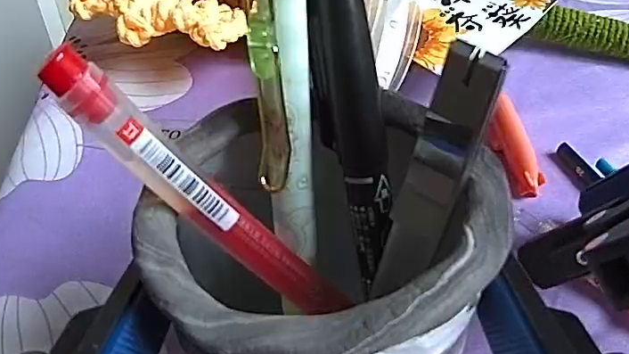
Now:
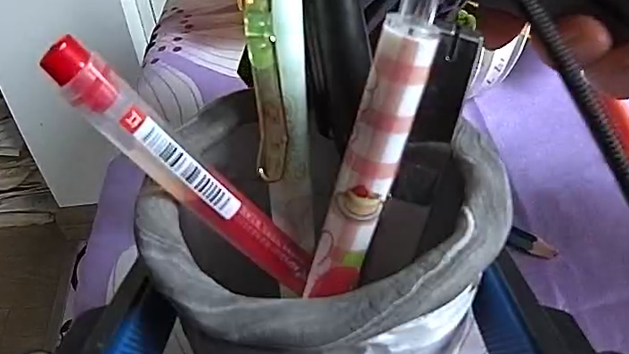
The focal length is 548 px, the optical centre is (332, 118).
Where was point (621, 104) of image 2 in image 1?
[518, 132]
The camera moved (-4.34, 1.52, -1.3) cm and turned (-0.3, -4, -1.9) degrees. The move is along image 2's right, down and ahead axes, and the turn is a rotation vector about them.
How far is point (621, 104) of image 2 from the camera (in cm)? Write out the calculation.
In image 1: (518, 132)
Lens distortion: too large to triangulate
Depth by eye ≈ 25.0 cm
